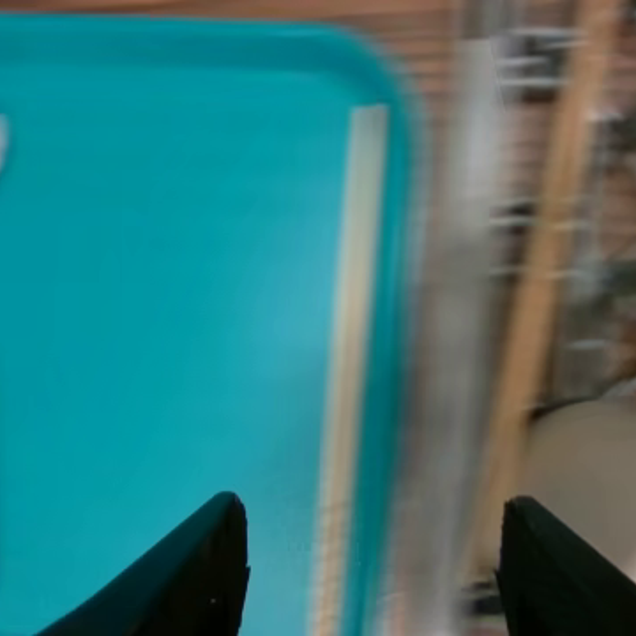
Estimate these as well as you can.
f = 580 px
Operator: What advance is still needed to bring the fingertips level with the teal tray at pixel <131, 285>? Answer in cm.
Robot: 16.4
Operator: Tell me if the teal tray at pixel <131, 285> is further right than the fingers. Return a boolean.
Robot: False
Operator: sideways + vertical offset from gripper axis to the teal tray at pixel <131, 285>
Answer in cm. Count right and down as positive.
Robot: (-10.8, 2.2)
